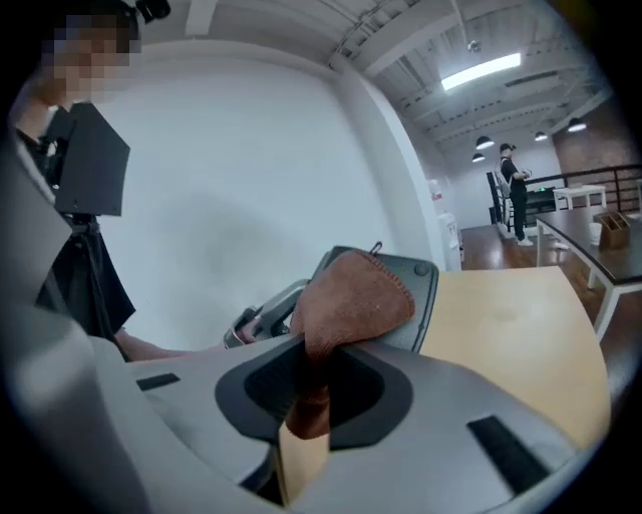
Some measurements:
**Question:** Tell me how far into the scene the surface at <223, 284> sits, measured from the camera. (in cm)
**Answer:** Approximately 50.6 cm.

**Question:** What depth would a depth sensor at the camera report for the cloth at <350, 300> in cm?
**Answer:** Approximately 9.5 cm.

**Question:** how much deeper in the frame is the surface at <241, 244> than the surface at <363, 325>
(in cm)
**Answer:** Approximately 46.6 cm.

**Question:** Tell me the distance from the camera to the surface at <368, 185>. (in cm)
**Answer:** Approximately 107.0 cm.

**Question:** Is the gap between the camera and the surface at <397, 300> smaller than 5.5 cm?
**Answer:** No.

